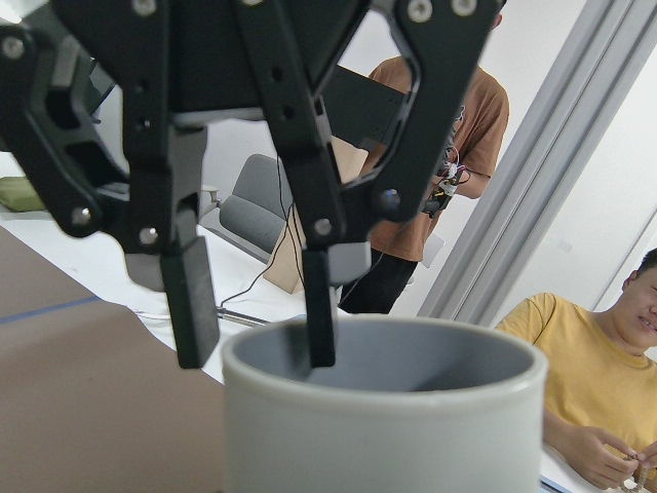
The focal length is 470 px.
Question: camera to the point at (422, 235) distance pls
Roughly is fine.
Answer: 156 cm.

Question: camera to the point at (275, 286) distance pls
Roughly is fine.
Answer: 120 cm.

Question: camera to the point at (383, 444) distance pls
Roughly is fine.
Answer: 10 cm.

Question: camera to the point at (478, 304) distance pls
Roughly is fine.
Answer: 42 cm.

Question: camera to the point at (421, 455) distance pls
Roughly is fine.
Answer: 10 cm.

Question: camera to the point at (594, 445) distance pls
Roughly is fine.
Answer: 94 cm.

